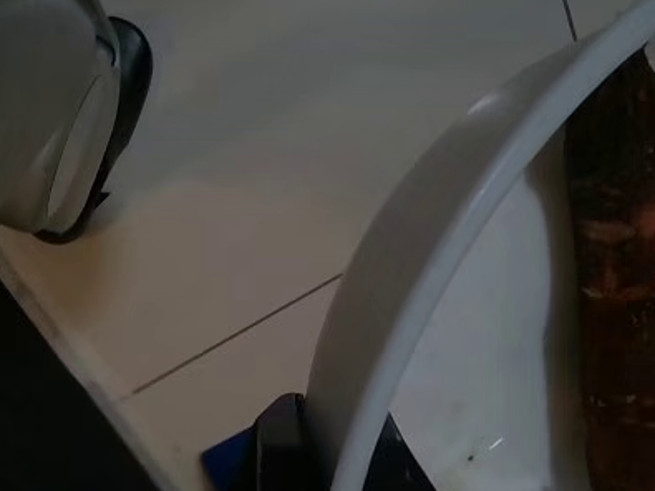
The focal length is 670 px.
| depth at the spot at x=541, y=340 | 14 centimeters |
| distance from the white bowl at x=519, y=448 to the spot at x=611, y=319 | 3 centimeters |
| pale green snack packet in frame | No |
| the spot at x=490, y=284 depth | 12 centimeters |
